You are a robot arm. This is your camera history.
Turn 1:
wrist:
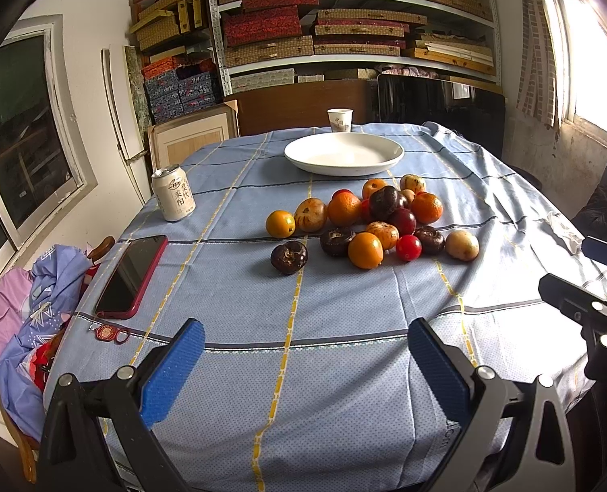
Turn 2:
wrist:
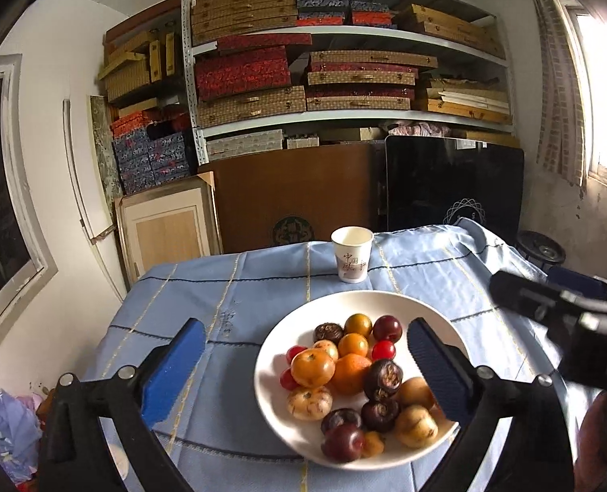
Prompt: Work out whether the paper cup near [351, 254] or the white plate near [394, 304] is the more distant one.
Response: The paper cup.

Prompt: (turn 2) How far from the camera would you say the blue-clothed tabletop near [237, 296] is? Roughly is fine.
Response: Approximately 17 inches.

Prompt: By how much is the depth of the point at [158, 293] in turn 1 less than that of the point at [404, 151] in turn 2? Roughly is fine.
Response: 31 inches.

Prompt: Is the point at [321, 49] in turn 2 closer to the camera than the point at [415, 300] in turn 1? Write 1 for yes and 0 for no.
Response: 0

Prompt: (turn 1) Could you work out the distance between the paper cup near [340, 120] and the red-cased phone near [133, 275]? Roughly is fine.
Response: Approximately 25 inches.

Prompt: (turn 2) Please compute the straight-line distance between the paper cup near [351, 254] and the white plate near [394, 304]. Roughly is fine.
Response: Approximately 4 inches.

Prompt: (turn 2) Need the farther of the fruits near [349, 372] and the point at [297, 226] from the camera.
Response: The point at [297, 226].

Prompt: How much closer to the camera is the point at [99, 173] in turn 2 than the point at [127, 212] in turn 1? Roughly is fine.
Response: 10 inches.

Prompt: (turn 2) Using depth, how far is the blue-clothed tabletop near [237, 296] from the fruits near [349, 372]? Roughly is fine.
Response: Approximately 11 inches.

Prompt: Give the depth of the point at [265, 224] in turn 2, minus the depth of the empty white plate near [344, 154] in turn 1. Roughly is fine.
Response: 28 inches.

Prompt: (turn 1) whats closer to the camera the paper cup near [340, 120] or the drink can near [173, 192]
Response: The drink can.

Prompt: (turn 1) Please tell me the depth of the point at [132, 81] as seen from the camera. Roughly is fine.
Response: Approximately 42 inches.

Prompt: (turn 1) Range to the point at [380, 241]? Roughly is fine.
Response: Approximately 11 inches.

